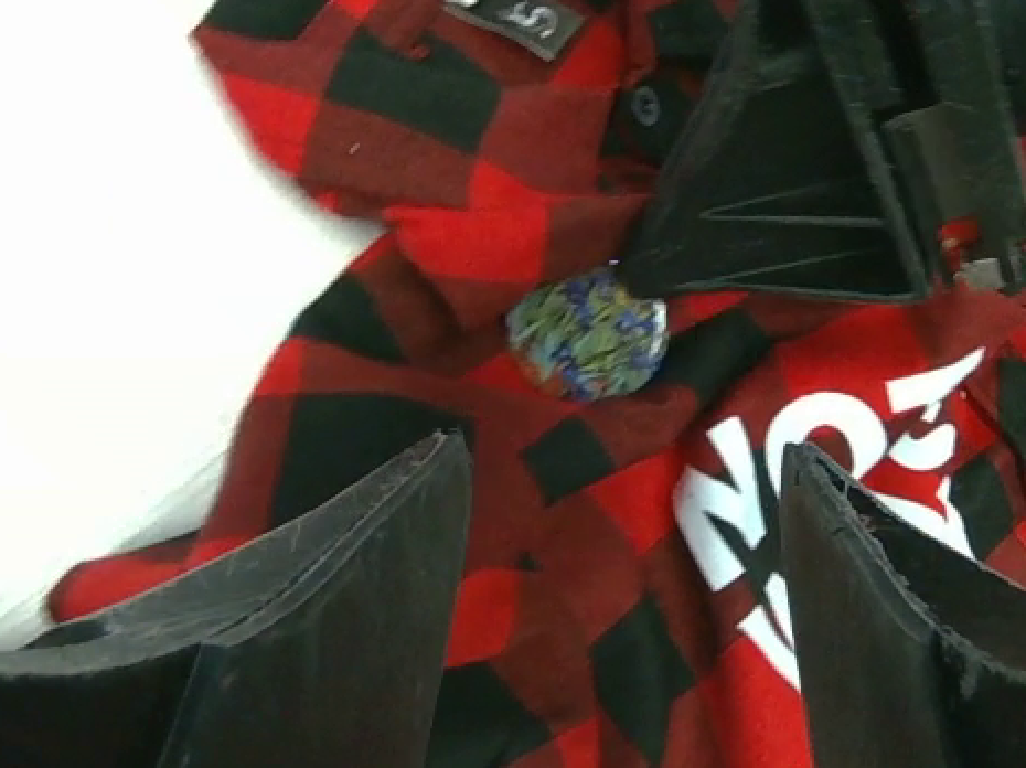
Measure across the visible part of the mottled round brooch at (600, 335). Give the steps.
Physical span: about 4.1 cm
Opposite edges: (519, 361), (667, 314)
Span in the image = sqrt((667 - 519)^2 + (361 - 314)^2) = 155 px
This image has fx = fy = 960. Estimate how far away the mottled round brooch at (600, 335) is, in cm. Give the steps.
Depth = focal length * physical span / span in the image = 960 * 4.1 / 155 = 25.4 cm
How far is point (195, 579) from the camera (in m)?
0.088
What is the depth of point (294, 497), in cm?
18.5
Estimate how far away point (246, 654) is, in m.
0.070
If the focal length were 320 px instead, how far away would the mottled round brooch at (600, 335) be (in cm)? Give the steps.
Depth = focal length * physical span / span in the image = 320 * 4.1 / 155 = 8.5 cm
